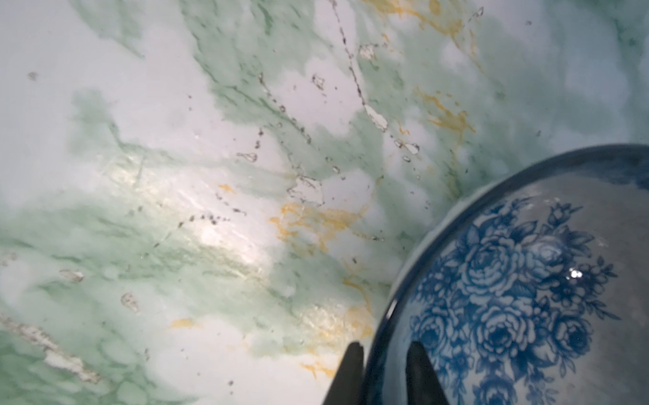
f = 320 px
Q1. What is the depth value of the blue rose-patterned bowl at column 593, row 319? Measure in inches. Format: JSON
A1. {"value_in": 4.4}

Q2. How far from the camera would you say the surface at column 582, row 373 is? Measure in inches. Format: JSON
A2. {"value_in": 4.5}

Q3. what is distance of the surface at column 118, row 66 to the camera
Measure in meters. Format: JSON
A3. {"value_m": 0.113}

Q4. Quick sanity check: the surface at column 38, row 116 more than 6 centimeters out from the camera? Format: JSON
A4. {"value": true}

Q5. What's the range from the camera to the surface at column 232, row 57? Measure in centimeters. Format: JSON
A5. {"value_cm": 11.1}

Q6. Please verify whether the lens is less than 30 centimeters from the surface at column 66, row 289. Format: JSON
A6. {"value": true}

